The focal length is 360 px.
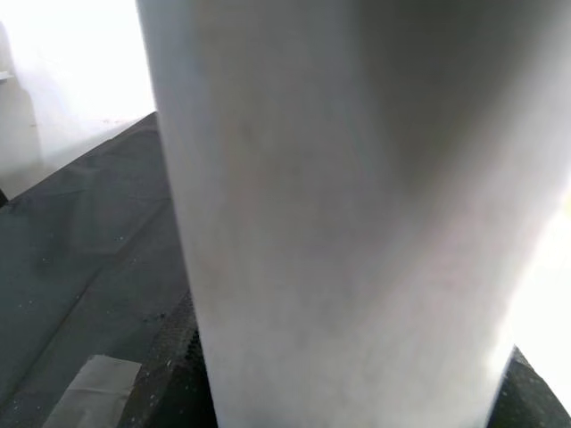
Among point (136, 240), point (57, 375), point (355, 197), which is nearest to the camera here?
point (355, 197)

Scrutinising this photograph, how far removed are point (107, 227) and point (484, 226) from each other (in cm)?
37.5

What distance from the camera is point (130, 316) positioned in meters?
0.261

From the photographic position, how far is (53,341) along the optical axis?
0.804 ft

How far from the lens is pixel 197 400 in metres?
0.061

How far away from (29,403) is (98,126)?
2.413ft

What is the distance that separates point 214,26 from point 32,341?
28.6cm

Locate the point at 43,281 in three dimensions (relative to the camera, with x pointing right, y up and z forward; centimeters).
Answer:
(-20.1, -5.8, 29.9)

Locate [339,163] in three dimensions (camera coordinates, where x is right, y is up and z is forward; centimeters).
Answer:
(0.7, 0.6, 4.8)

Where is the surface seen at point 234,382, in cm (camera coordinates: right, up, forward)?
(-0.9, -2.9, 6.2)

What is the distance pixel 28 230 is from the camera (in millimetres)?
363

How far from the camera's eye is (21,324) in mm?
259

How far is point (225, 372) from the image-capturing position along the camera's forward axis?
0.204ft

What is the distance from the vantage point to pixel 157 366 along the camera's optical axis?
0.062 metres

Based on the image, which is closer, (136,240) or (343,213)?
(343,213)

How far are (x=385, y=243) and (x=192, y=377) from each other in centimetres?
3.9

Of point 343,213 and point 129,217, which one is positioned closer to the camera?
point 343,213

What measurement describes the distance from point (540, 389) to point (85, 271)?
1.071 feet

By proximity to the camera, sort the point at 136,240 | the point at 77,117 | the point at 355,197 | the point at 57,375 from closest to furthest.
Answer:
the point at 355,197, the point at 57,375, the point at 136,240, the point at 77,117

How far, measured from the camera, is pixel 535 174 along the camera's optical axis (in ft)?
0.163

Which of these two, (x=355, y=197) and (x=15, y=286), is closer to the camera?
(x=355, y=197)

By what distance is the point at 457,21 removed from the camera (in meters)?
0.042

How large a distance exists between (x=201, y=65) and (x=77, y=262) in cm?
33.1
